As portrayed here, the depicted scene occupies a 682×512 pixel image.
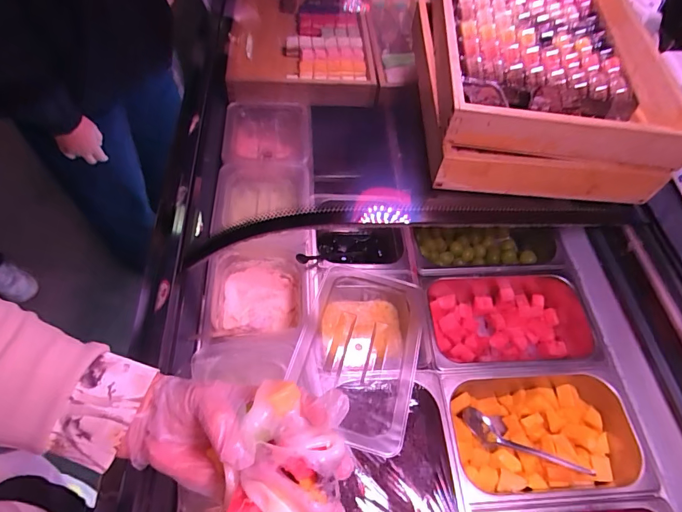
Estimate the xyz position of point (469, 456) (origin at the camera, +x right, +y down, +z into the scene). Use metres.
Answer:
(0.179, 0.278, 0.576)

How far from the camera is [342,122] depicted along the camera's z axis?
113.0 centimetres

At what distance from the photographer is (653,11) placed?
0.693 m

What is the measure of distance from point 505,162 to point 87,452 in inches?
21.30

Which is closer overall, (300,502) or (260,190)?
(300,502)

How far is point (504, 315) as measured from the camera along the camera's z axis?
715 millimetres

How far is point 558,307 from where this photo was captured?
0.718 metres

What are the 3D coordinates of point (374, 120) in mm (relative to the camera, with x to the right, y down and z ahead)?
(87, -351, 1082)

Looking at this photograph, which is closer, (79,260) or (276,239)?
(276,239)

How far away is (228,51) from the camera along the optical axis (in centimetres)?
107.7

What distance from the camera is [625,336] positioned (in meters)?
0.635

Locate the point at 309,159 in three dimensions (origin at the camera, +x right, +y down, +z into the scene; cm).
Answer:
(-6.2, -18.9, 81.9)

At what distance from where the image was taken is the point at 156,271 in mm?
1389

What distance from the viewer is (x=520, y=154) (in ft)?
1.739

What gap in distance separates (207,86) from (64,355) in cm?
100.7

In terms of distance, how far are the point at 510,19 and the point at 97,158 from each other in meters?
0.858

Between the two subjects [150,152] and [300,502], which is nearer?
[300,502]

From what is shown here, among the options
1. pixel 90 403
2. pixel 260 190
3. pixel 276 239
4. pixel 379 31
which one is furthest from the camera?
pixel 379 31

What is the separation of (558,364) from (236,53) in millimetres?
1026

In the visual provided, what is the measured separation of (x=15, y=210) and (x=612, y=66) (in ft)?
6.237

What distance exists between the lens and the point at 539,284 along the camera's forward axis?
726 millimetres

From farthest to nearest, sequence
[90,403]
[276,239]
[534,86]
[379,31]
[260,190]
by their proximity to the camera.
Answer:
[379,31] → [260,190] → [276,239] → [534,86] → [90,403]

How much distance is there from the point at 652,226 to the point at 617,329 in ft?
0.559
